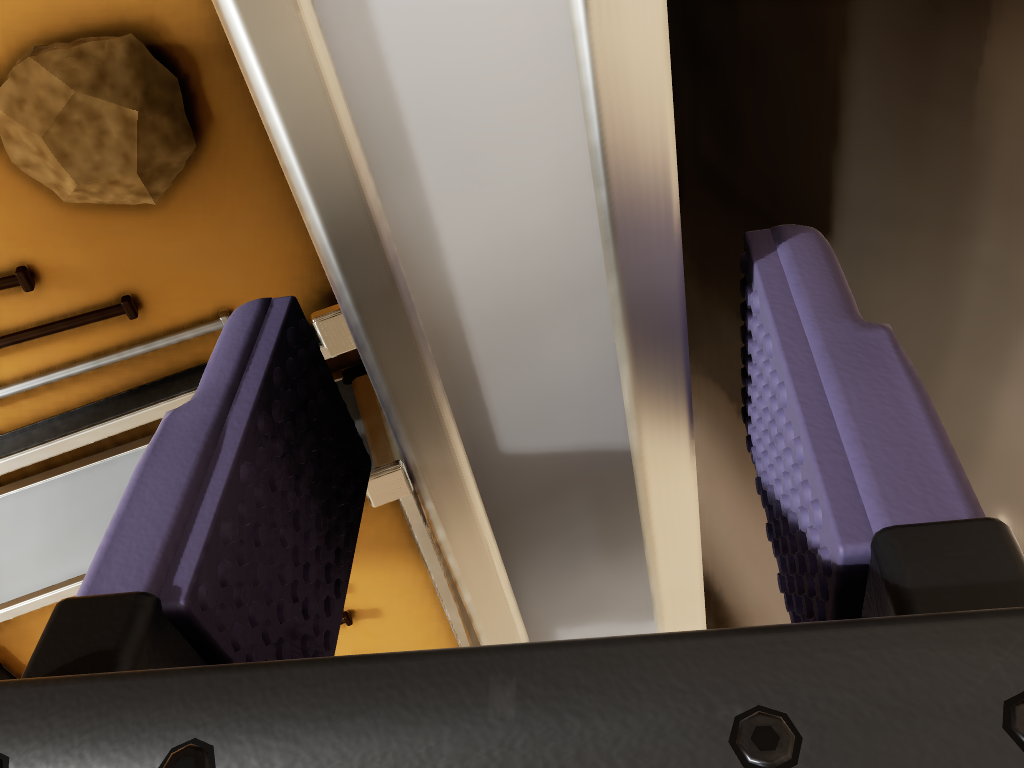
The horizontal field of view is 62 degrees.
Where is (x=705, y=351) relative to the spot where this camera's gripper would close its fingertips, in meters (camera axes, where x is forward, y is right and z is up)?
(0.223, 0.077, 0.010)

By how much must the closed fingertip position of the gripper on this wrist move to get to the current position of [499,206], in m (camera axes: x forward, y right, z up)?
(-0.041, -0.005, 0.015)

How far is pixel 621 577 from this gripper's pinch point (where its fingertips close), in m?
0.04

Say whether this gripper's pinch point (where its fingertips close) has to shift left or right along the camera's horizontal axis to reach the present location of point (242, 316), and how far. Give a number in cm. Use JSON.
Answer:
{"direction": "left", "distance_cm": 4.1}

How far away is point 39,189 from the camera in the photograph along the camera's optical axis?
394 millimetres

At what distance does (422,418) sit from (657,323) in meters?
0.03

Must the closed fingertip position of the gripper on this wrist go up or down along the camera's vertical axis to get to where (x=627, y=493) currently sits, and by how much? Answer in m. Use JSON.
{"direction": "down", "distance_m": 0.020}

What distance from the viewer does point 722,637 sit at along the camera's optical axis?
6.5 centimetres

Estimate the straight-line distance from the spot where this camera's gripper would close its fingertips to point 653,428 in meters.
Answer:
0.02

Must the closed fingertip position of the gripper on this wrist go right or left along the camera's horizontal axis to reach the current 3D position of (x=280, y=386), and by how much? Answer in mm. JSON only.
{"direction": "left", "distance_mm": 34}

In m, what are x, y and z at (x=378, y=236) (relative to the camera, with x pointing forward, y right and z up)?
(0.086, -0.014, 0.015)

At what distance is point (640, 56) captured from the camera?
0.273 feet

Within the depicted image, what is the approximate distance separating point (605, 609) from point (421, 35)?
10.1 cm

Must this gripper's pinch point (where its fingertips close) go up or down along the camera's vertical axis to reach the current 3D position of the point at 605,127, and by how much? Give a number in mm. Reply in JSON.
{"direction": "up", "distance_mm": 23}

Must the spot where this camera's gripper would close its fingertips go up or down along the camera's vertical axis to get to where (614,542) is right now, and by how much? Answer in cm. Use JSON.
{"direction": "down", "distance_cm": 2.8}

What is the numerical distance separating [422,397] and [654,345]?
0.03m

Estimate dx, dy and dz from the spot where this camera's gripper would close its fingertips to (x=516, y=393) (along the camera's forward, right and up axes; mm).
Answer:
(-24, -3, -5)

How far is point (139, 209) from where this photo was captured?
1.357ft

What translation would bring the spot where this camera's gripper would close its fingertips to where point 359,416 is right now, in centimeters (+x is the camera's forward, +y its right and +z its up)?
(46.0, -10.9, -2.6)

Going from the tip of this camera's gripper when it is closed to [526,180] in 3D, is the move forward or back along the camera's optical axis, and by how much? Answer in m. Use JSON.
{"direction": "back", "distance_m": 0.042}
